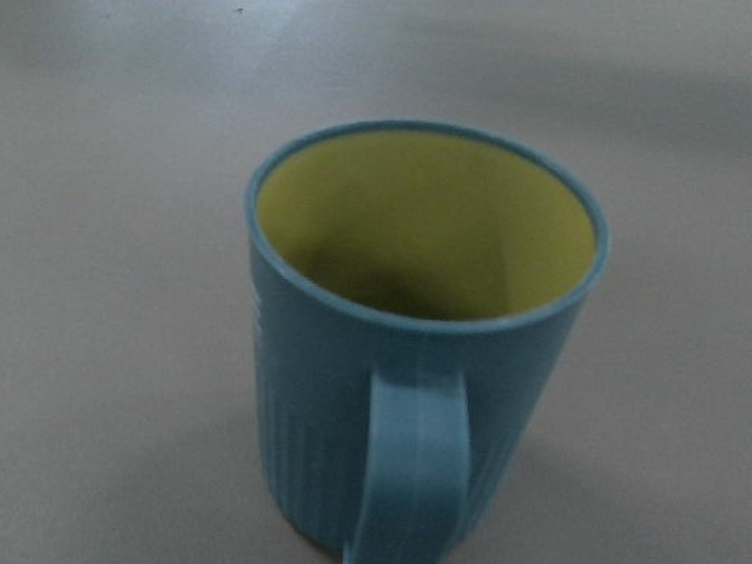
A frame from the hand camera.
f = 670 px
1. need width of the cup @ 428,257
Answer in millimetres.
Best guess: 75 millimetres.
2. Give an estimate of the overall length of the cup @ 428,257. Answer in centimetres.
It measures roughly 11.9 centimetres.
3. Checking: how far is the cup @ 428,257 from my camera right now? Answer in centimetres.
20.1 centimetres, roughly.
